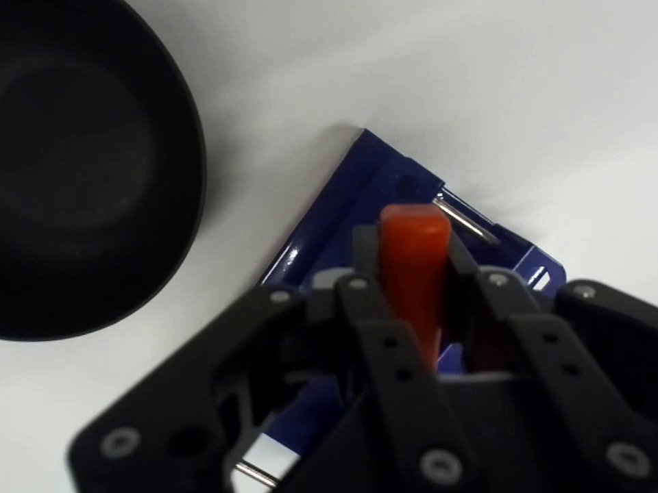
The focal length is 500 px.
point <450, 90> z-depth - 0.28 m
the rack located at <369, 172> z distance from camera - 0.28 m
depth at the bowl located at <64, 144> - 0.29 m
